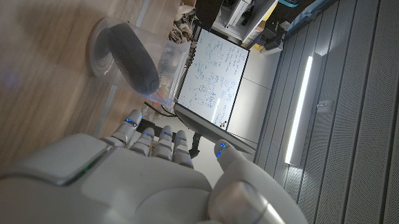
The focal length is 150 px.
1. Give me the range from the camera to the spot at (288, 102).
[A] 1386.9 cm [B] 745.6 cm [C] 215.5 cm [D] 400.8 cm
C
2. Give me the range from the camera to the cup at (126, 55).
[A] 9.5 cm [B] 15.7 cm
B
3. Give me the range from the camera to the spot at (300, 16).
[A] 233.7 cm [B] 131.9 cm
A
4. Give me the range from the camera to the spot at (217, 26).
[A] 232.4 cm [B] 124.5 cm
A
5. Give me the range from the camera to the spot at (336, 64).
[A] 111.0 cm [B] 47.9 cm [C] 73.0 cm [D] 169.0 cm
D
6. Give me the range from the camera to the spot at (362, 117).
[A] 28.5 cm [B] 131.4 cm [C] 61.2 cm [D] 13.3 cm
B
